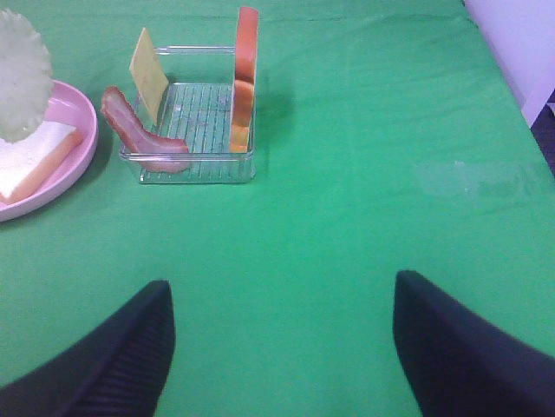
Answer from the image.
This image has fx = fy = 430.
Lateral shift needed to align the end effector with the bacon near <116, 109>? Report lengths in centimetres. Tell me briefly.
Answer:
Roughly 14.9cm to the left.
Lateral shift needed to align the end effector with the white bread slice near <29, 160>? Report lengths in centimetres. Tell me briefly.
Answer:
Roughly 24.7cm to the left.
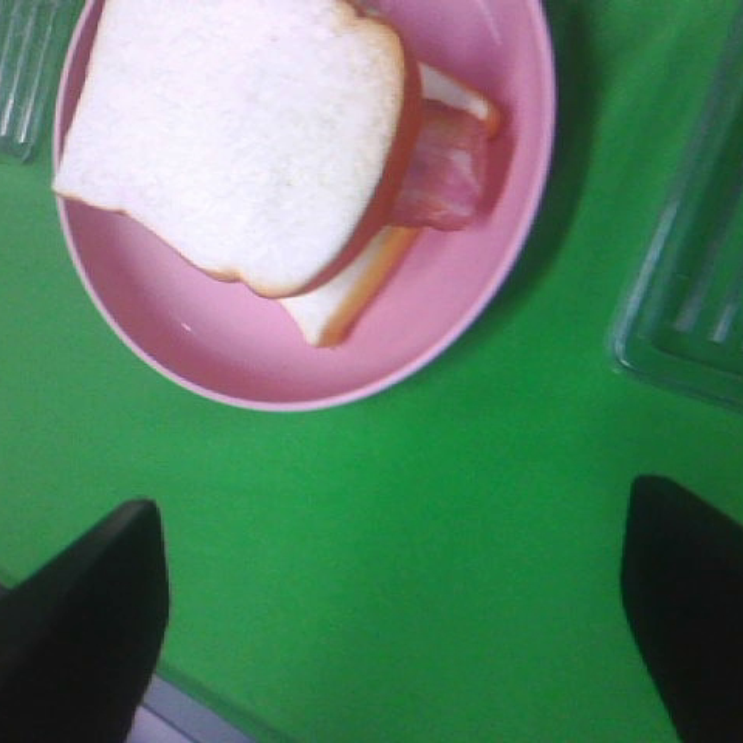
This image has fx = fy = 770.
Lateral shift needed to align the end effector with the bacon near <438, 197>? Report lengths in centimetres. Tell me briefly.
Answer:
Roughly 2.4cm to the right.
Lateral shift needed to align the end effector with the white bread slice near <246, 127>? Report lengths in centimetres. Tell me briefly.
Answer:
Roughly 4.2cm to the left.
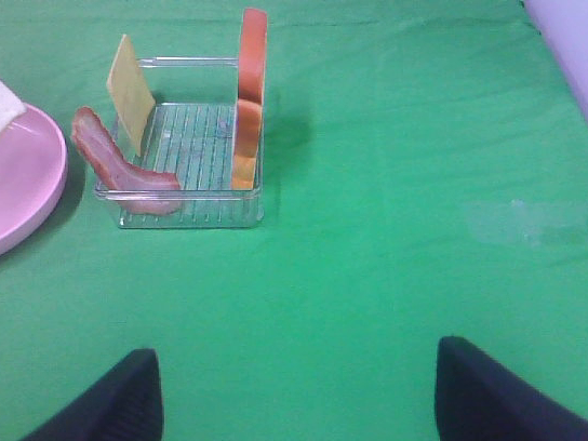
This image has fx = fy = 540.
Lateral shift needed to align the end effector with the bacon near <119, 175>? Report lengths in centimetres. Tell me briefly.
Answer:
Roughly 13.4cm to the left.
